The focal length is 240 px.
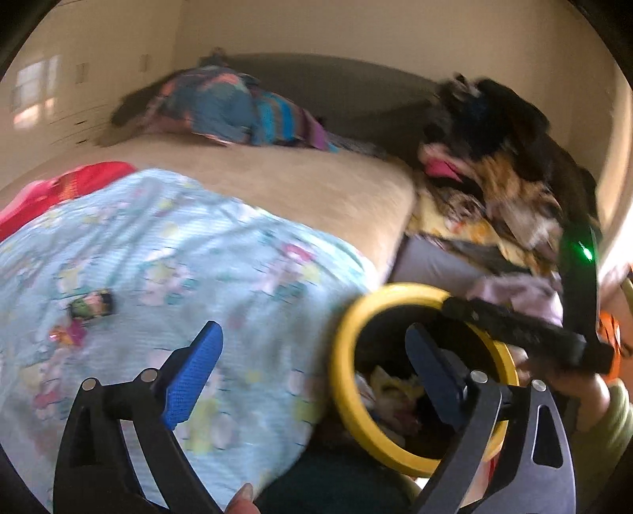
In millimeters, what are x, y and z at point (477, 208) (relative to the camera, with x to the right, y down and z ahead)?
(638, -203, 784)

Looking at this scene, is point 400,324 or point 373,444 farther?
point 400,324

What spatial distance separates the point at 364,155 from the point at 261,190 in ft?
2.667

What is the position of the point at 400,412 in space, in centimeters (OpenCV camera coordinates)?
(15.4, 27.4, 35.4)

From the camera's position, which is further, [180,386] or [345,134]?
[345,134]

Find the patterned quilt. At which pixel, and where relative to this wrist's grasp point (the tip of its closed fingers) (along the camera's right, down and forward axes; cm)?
(178,257), offset (-19.6, -3.9, 18.0)

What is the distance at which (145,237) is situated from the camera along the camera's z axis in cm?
30.4

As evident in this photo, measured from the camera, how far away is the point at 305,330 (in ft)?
0.867

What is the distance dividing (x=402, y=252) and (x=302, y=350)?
0.819 m

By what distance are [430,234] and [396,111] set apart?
0.844 meters

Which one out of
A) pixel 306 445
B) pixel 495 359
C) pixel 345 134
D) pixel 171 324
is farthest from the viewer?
pixel 345 134

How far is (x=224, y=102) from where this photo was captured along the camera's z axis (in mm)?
801

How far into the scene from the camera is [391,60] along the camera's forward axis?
117.2 centimetres

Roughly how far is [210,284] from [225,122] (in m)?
0.851

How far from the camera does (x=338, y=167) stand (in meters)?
0.873

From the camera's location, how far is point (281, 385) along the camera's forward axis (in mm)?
206

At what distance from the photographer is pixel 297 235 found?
37.6cm

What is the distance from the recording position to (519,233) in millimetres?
691
